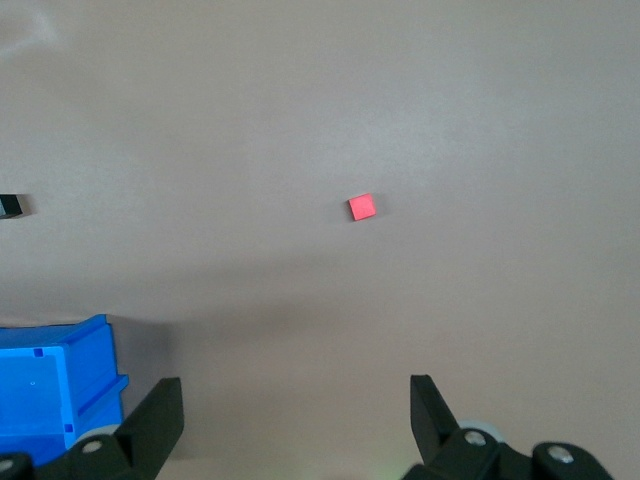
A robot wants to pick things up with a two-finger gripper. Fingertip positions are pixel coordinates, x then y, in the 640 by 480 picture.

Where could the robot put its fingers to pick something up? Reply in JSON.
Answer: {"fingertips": [[345, 212], [377, 201]]}

